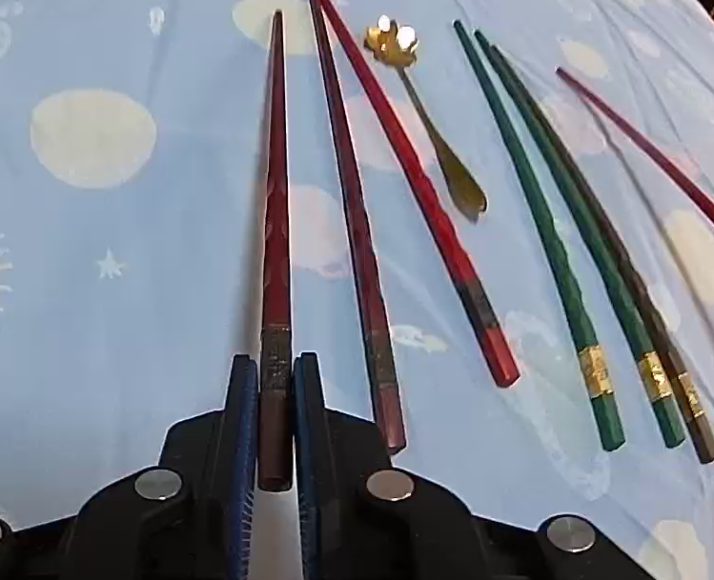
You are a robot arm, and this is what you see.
**Question:** As seen in the photo, which lies farther from the camera: the spot at pixel 547,123 or the spot at pixel 540,406?
a) the spot at pixel 547,123
b) the spot at pixel 540,406
**Answer:** a)

**Question:** As seen in the photo, which lies farther from the camera: the spot at pixel 27,143 or the spot at pixel 655,214?
a) the spot at pixel 655,214
b) the spot at pixel 27,143
**Answer:** a)

**Question:** I need to know if the spot at pixel 242,181 is closer than 20 inches to the camera.
a) Yes
b) No
**Answer:** a)

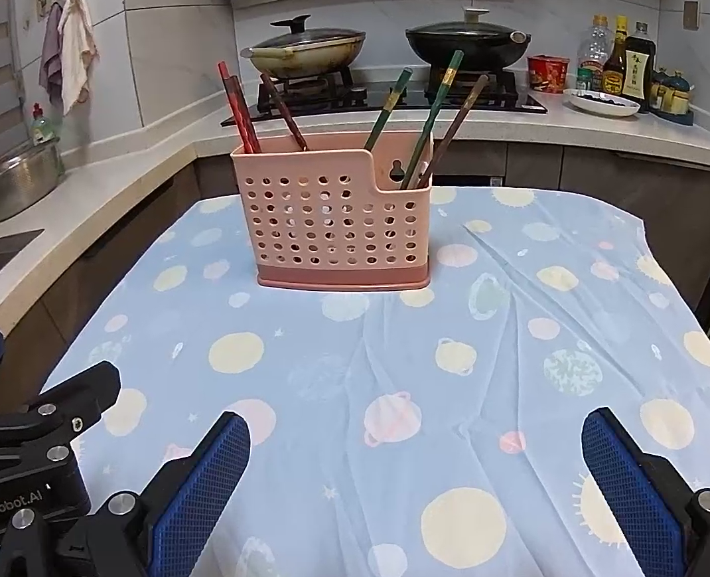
**Question:** As seen in the photo, which lies farther from the camera: the spot at pixel 405,188 or the spot at pixel 473,228?
a) the spot at pixel 473,228
b) the spot at pixel 405,188
**Answer:** a)

**Question:** As seen in the photo, which lies farther from the camera: the spot at pixel 207,103 or the spot at pixel 135,24?
a) the spot at pixel 207,103
b) the spot at pixel 135,24
**Answer:** a)

**Question:** I need to know if the spot at pixel 659,366 is closer than 5 inches to the camera.
a) Yes
b) No
**Answer:** b)

